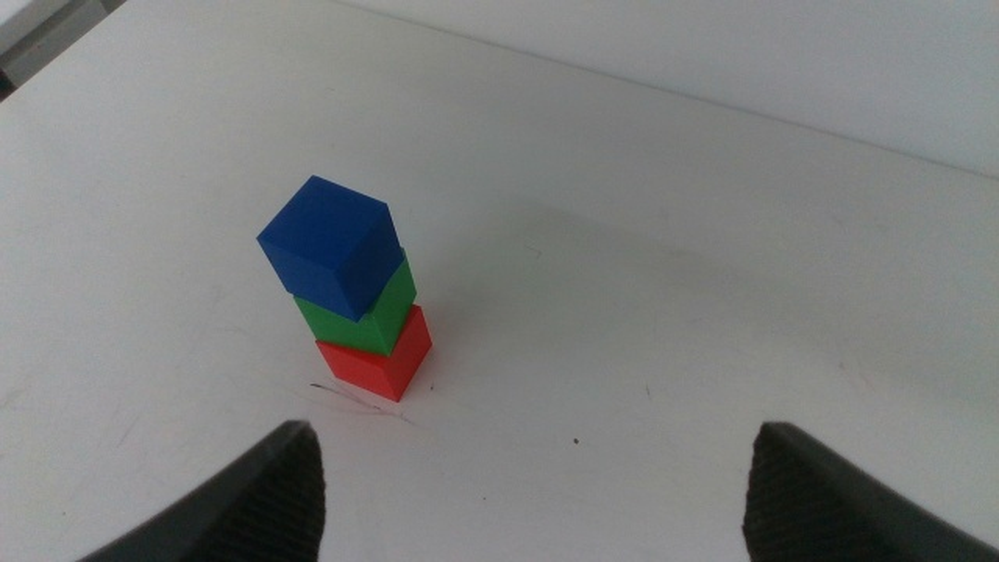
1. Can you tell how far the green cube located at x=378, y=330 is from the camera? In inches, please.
Maybe 16.1 inches.
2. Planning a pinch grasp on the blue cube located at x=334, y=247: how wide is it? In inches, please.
Just about 2.6 inches.
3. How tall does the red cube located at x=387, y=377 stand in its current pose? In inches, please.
It stands 1.9 inches high.
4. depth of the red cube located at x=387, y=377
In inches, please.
17.7 inches.
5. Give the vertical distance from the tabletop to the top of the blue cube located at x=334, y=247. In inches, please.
It reaches 6.2 inches.
